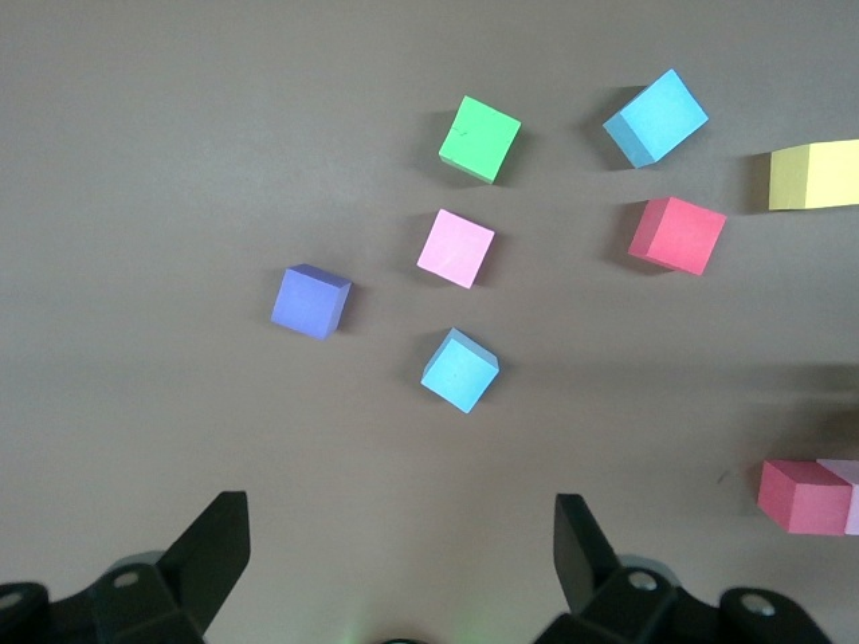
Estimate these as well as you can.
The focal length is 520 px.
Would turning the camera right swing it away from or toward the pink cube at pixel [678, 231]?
Toward
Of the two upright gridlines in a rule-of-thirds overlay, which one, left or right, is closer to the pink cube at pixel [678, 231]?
Right
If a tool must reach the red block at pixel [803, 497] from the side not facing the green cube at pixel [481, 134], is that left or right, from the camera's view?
Right
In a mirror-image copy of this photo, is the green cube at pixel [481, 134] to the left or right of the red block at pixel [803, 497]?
Right
